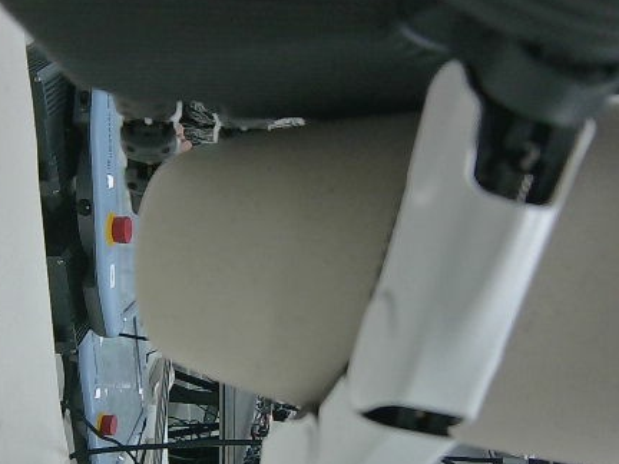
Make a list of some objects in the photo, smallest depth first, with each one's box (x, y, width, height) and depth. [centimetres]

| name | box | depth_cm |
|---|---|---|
| red emergency stop button | [110, 216, 23, 27] | 68.7 |
| red emergency stop button | [96, 414, 21, 23] | 89.9 |

